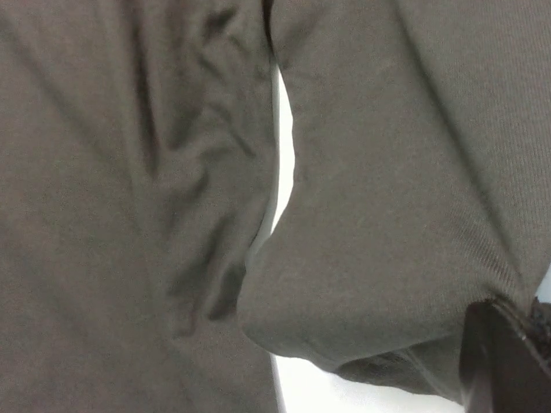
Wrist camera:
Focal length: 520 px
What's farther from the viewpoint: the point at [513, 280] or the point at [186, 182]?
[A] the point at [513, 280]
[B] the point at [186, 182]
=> B
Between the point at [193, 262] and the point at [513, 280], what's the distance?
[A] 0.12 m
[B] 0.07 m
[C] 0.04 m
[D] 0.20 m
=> D
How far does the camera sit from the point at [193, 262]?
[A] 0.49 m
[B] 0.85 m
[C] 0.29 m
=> C
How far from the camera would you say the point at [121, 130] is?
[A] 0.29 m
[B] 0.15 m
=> A
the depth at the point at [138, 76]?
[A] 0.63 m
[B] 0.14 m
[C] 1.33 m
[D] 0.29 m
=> D
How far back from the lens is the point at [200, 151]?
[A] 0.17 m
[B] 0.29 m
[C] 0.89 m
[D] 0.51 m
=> B
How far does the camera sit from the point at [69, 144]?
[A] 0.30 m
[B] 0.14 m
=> A
